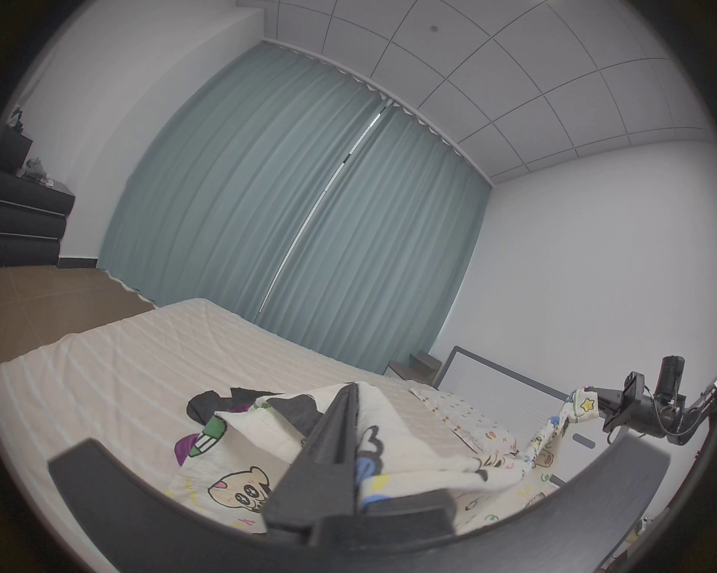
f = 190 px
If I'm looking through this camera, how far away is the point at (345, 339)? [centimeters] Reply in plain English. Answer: Along the camera's viewing axis, the point at (345, 339) is 158 cm out.
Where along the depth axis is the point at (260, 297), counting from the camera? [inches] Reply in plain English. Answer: From the viewpoint of this photo, the point at (260, 297) is 53 in away.
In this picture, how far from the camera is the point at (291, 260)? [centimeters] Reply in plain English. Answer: The distance between the lens and the point at (291, 260) is 140 cm.
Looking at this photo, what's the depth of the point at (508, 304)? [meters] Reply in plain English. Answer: The camera is separated from the point at (508, 304) by 1.30 m.
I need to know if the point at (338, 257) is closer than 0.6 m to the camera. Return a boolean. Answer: false
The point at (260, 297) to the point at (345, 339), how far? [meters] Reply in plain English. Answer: Taking depth into account, the point at (260, 297) and the point at (345, 339) are 0.75 m apart.
